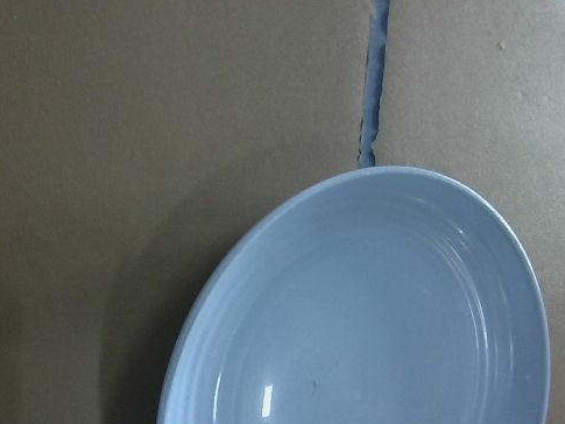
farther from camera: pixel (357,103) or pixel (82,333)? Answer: pixel (357,103)
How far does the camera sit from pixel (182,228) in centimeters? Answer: 20.4
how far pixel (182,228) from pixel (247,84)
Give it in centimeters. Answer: 6.3
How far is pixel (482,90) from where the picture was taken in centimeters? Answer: 28.4
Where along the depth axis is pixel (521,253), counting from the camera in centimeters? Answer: 26.1
